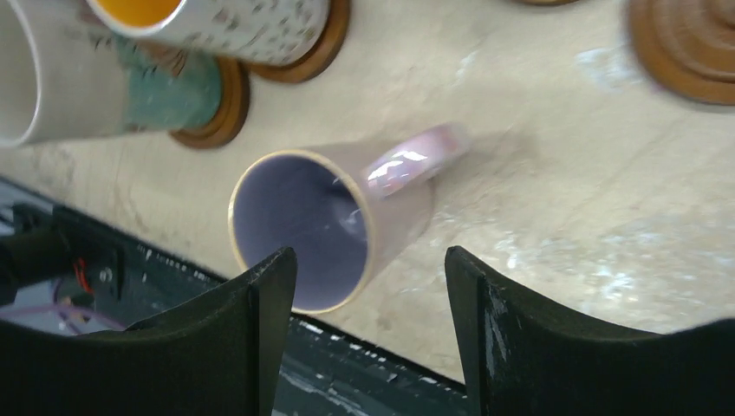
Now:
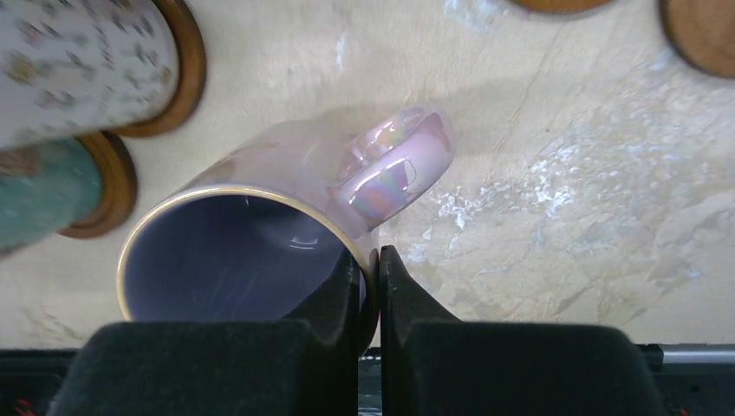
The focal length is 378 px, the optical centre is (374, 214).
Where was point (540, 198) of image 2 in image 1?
[600, 272]
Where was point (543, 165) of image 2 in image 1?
[617, 240]
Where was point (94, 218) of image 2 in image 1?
[200, 133]
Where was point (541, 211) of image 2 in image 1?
[597, 284]
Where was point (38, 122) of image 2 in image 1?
[205, 32]
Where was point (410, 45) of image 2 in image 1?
[530, 81]
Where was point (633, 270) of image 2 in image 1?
hidden
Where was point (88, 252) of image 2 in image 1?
[182, 160]
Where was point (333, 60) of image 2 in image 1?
[454, 71]
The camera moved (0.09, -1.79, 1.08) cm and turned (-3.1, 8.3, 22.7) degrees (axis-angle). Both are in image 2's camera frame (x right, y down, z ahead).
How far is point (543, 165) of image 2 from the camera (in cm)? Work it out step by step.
Match in image 1: (617, 240)
Lens distortion: small
With the camera's turn undone = (617, 240) rotated by (3.1, -8.3, -22.7) degrees = (536, 140)
Disparity in y = 140 − 165 = -25 px
Pixels from centre = 140 − 214 = -74 px
Depth = (focal length × move down − pixels from centre × move ahead) / disparity = (378 × (-1.79) − (-74) × 1.08) / (-25) = (-676.62 − (-79.92)) / (-25) = -596.7 / (-25) = 23.9 cm
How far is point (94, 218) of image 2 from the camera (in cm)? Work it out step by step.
Match in image 1: (200, 133)
Lens distortion: small
With the camera's turn undone = (200, 133) rotated by (3.1, -8.3, -22.7) degrees = (103, 196)
Disparity in y = 196 − 218 = -22 px
Pixels from centre = 196 − 214 = -18 px
Depth = (focal length × move down − pixels from centre × move ahead) / disparity = (378 × (-1.79) − (-18) × 1.08) / (-22) = (-676.62 − (-19.44)) / (-22) = -657.18 / (-22) = 29.9 cm
